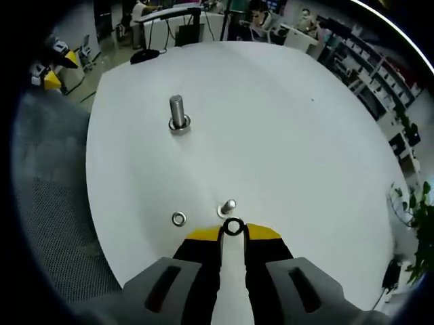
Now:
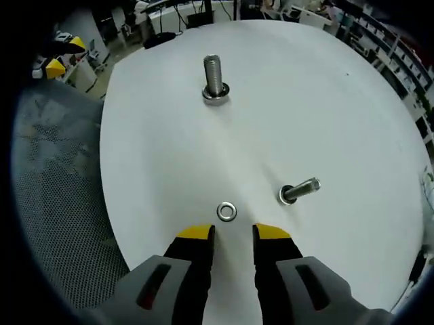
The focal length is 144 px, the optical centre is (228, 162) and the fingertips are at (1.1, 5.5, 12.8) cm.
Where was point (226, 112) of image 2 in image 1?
[187, 141]
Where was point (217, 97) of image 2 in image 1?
[180, 129]
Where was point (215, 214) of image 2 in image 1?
[171, 220]
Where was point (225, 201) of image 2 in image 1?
[178, 211]
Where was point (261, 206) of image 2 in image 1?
[205, 216]
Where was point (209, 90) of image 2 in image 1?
[173, 122]
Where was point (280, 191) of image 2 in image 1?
[218, 207]
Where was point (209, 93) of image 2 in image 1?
[173, 125]
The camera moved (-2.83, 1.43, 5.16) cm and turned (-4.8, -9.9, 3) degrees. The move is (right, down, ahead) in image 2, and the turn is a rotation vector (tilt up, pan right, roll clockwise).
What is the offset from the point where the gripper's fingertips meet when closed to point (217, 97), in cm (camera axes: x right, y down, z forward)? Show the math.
Match in image 1: (180, 129)
Lens distortion: too large to triangulate
Depth by eye ≈ 17.0 cm
Right of the camera ≈ -1.4 cm
Down from the camera ≈ -8.2 cm
From the fingertips = (right, down, depth) − fingertips = (-1.4, -8.2, 17.0) − (1.1, 5.5, 12.8) = (-2.5, -13.7, 4.2) cm
Would the fingertips close on that exact spot? no
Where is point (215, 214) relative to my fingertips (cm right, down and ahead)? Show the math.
Match in image 1: (171, 220)
Lens distortion: too large to triangulate
Depth by eye ≈ 13.5 cm
Right of the camera ≈ -1.2 cm
Down from the camera ≈ 5.1 cm
From the fingertips = (right, down, depth) − fingertips = (-1.2, 5.1, 13.5) − (1.1, 5.5, 12.8) = (-2.3, -0.4, 0.7) cm
Would the fingertips close on that exact spot? maybe
